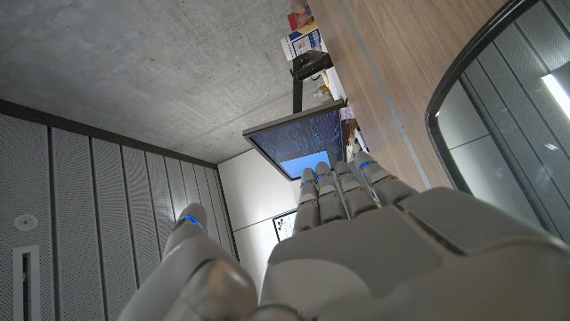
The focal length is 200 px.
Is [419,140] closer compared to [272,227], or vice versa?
[419,140]

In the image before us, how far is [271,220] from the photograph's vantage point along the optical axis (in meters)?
2.35

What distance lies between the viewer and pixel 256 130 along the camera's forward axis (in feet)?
2.29

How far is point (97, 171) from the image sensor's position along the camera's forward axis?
1.32 meters

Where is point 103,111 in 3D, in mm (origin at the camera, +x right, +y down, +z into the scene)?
(-1210, -357, 1310)

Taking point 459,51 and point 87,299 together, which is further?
point 87,299

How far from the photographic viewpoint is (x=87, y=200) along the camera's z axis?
3.984 feet

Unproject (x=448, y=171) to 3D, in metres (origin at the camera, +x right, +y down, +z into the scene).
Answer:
(0.182, 0.001, 0.221)

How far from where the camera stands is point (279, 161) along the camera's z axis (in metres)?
0.93

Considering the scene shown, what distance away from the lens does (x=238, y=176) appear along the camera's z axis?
8.367ft

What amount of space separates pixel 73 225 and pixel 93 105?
66.9 centimetres

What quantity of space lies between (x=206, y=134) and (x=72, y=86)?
938 mm

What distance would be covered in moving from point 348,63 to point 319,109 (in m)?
0.19

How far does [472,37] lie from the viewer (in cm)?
13.7

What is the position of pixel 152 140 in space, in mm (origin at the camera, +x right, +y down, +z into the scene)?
(-1183, -245, 1753)

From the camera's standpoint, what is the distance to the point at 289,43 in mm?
1015

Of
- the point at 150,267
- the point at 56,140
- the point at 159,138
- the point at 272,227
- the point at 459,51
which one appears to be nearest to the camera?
the point at 459,51

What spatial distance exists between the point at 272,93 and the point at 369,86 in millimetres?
1395

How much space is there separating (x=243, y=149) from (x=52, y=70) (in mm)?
1629

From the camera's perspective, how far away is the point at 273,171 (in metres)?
2.45

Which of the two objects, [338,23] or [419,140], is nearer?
[419,140]

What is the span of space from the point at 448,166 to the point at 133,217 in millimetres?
1795

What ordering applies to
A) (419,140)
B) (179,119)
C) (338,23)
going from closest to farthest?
(419,140)
(338,23)
(179,119)
